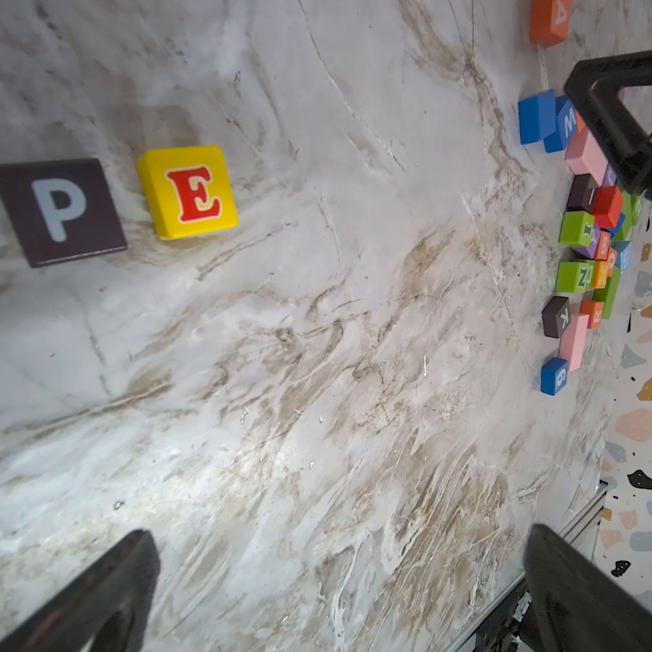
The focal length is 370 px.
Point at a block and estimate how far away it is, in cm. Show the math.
Pixel: (186, 180)
Edges: (146, 198), (230, 180)
Size in pixels = √((230 − 146)² + (198 − 180)²) = 86 px
True size ≈ 3.1 cm
Depth = focal length × true size ÷ size in pixels = 370 × 3.1 ÷ 86 = 13.3 cm
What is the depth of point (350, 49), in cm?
18.7
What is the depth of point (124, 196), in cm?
14.1
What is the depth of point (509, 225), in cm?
30.7
